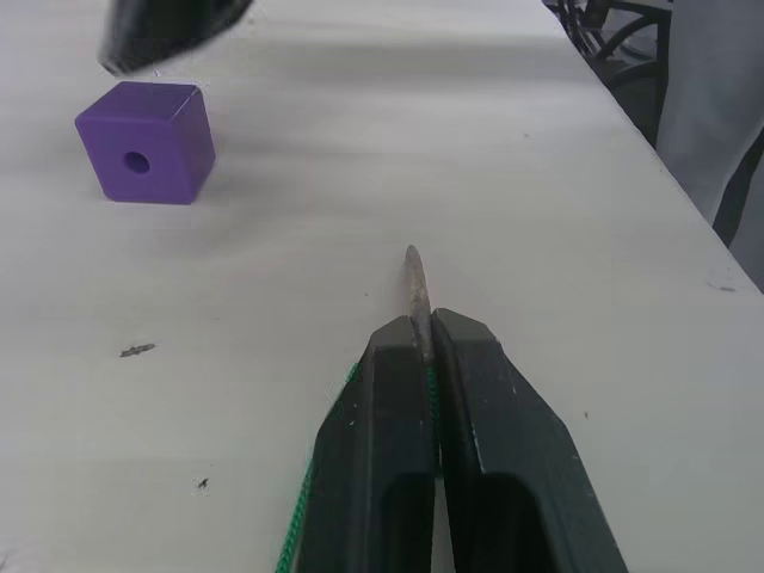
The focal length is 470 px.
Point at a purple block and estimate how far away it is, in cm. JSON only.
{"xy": [145, 134], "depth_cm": 13.8}
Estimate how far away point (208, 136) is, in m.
0.165
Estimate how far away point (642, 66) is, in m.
0.831
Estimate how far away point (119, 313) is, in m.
0.122
